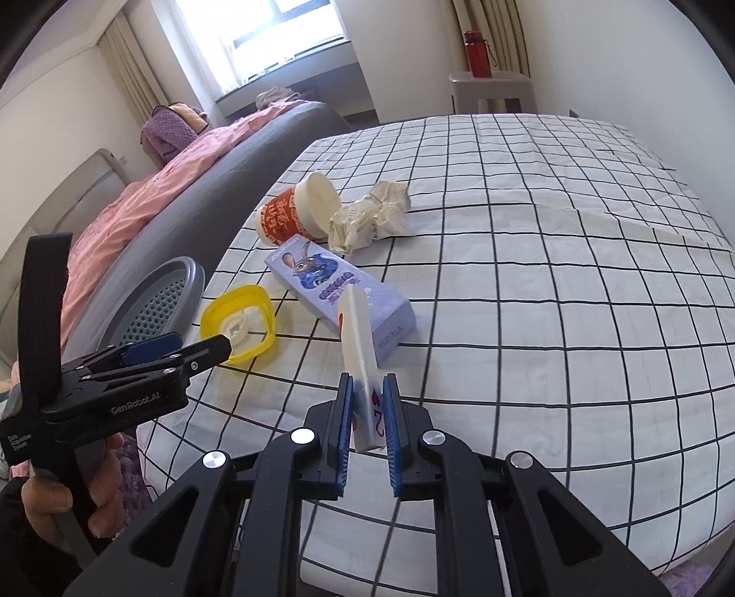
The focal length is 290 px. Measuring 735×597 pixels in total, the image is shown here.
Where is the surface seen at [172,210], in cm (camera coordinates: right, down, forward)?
(-47.1, -21.9, 55.5)

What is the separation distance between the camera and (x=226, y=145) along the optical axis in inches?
28.63

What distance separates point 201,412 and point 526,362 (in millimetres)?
253

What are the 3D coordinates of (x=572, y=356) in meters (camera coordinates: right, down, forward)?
(0.133, 0.036, 0.148)

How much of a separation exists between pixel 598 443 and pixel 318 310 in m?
0.21

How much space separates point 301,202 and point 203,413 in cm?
21.1

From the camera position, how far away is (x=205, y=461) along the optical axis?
5.9 centimetres

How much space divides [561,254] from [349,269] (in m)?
0.18

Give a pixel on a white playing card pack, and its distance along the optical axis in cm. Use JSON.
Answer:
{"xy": [363, 357], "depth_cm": 12.3}

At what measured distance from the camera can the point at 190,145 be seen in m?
1.15

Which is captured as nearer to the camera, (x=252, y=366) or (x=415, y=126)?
(x=252, y=366)

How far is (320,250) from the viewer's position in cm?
24.0

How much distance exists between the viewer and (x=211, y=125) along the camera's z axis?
1868 millimetres

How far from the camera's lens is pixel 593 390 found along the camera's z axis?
5.08 inches

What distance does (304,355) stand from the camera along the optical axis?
0.21 m

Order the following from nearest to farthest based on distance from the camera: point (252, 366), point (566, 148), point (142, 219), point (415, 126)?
point (252, 366), point (566, 148), point (415, 126), point (142, 219)

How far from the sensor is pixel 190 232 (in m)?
0.54

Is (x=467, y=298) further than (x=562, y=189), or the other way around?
(x=562, y=189)
